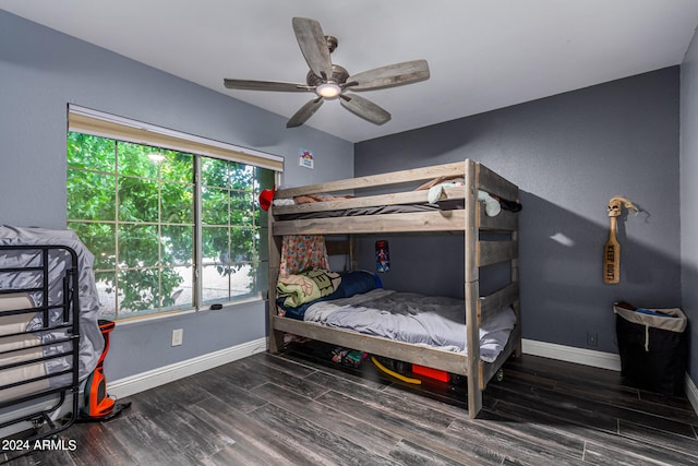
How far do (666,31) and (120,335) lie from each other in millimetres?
4098

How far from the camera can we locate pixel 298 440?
181cm

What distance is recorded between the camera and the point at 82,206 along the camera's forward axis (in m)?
2.24

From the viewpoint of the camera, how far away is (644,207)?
2586mm

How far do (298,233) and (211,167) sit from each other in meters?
0.97

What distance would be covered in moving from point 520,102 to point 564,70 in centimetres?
56

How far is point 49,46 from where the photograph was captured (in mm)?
2018

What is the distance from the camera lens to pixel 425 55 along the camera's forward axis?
231 centimetres

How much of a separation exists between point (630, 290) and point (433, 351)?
1.79 meters

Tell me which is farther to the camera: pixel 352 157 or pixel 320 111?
pixel 352 157

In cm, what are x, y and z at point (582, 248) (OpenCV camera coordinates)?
(200, 13, 282)

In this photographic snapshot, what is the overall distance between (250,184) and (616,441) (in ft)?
10.7

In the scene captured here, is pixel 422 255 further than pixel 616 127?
Yes

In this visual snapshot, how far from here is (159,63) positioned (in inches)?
95.6

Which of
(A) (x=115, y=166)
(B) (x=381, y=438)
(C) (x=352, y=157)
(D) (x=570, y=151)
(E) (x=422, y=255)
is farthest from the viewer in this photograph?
(C) (x=352, y=157)

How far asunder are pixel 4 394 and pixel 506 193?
11.4ft

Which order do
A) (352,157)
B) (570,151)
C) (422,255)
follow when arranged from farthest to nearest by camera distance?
(352,157)
(422,255)
(570,151)

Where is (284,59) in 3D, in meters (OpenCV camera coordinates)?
(-0.47, -1.25, 2.37)

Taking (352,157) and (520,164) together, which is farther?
(352,157)

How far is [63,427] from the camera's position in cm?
184

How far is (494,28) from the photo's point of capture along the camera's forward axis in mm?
2029

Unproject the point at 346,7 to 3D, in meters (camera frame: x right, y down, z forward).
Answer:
(-0.02, -1.24, 1.82)

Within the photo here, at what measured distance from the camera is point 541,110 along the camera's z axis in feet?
9.91
